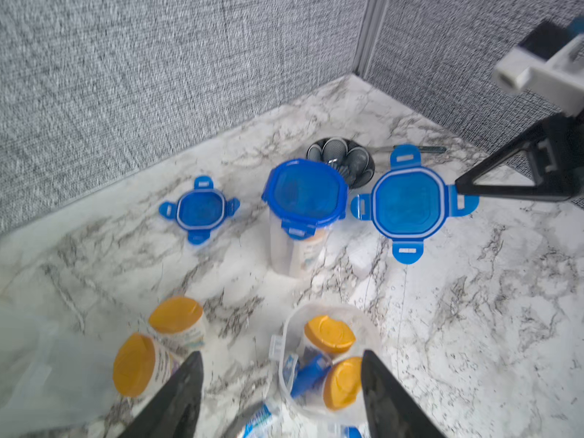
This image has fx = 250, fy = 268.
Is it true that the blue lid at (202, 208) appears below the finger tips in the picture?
No.
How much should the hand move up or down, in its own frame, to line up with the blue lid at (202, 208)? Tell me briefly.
It's 6.9 centimeters down in the gripper's frame.
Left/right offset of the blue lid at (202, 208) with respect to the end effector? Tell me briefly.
It comes to 11.8 centimeters to the left.
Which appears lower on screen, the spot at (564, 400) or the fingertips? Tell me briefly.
The spot at (564, 400) is lower in the 2D image.
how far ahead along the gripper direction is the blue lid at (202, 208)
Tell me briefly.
About 29.4 centimeters along the axis.
